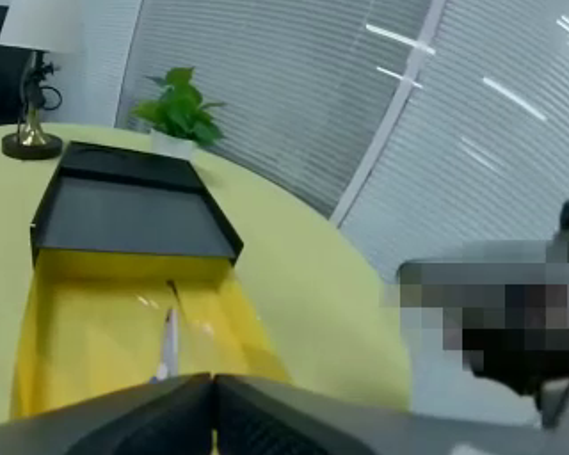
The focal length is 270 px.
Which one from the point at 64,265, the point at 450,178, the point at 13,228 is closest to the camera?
the point at 64,265

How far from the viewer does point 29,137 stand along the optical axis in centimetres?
35.3

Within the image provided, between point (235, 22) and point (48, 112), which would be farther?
point (48, 112)

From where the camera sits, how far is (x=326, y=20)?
0.719 metres

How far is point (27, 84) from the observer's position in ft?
1.032

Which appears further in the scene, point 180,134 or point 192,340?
point 180,134

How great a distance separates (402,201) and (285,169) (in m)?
0.367

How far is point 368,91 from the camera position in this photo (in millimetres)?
743

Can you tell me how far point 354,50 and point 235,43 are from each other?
39.5 centimetres

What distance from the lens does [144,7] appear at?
875 millimetres

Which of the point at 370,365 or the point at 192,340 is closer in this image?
the point at 192,340

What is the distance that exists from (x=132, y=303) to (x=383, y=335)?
1.213 ft

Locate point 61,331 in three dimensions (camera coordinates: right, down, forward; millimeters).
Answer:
(-182, 90, 163)

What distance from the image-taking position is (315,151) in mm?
838

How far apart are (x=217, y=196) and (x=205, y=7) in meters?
0.792

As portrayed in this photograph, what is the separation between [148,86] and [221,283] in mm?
1084

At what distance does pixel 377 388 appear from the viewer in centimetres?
31.0

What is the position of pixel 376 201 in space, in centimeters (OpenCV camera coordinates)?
(27.2, -7.6, 81.9)

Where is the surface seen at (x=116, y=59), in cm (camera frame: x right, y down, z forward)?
(-73.9, -82.9, 99.1)

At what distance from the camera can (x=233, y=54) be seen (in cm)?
83.6

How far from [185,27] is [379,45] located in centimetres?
69.8

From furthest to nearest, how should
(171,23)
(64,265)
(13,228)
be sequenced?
(171,23), (13,228), (64,265)

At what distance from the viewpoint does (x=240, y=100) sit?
875 mm
